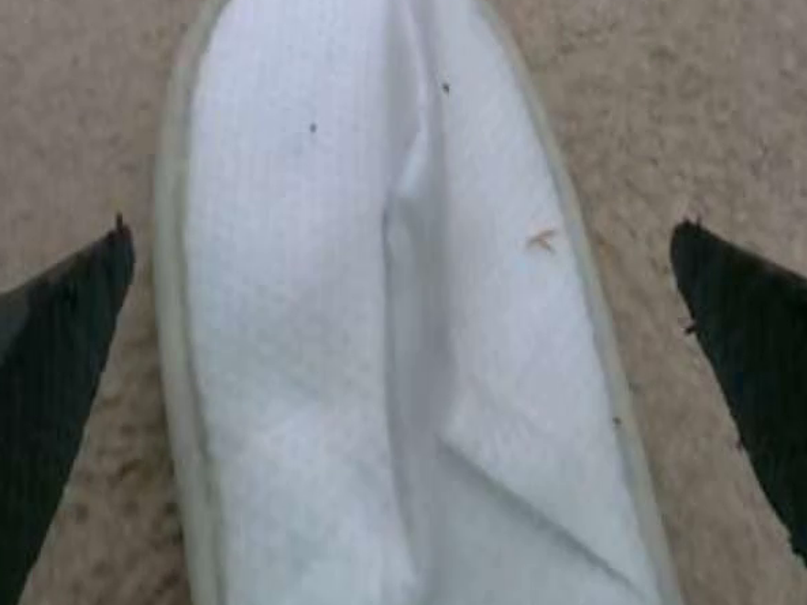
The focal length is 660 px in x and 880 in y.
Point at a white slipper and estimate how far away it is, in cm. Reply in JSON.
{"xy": [417, 499], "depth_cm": 12.6}
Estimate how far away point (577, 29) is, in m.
0.236
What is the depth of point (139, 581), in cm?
13.6
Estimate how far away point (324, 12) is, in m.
0.185
